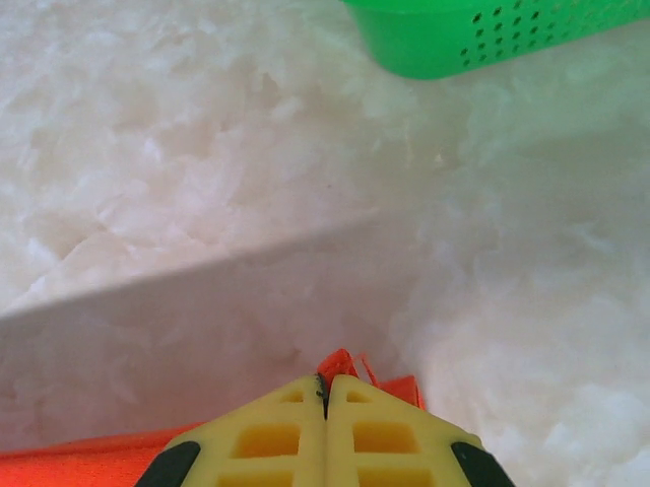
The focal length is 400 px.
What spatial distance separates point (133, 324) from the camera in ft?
0.668

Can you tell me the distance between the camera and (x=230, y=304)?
0.197 m

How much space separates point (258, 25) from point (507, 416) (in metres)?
0.239

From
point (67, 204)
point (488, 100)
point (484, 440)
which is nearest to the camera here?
point (484, 440)

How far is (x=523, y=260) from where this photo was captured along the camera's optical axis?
177 millimetres

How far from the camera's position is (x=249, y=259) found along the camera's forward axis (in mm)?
200

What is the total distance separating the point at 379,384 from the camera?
0.577ft

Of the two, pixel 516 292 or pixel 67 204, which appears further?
pixel 67 204

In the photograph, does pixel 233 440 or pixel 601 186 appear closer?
pixel 233 440

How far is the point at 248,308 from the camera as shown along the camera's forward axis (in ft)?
0.639

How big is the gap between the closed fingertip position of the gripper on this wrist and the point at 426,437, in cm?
3.3

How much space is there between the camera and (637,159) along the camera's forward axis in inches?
7.00

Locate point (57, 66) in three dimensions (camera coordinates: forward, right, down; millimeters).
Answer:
(251, -170, -116)

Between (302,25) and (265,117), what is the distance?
59 millimetres

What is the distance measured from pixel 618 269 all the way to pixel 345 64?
0.164m

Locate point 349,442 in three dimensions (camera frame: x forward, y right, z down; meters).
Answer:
(0.064, 0.004, 0.031)

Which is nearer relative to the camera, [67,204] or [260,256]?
[260,256]

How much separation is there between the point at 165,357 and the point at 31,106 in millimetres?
185

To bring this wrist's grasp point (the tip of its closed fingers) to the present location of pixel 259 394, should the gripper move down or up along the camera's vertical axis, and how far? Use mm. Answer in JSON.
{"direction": "down", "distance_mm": 33}

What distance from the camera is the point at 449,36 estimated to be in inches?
6.08

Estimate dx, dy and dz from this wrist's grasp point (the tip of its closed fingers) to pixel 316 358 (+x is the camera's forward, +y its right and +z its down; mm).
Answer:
(91, -5, 16)

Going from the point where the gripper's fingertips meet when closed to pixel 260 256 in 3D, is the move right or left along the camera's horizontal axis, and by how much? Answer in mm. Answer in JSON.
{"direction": "left", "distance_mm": 33}

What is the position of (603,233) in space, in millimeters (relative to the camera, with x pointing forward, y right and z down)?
(174, 122, -6)

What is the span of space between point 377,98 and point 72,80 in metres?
0.191

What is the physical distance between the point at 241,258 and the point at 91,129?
12.8 centimetres

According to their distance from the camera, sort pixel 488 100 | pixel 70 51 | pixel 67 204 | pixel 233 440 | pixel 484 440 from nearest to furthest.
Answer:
1. pixel 233 440
2. pixel 484 440
3. pixel 488 100
4. pixel 67 204
5. pixel 70 51

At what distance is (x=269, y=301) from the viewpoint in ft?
0.635
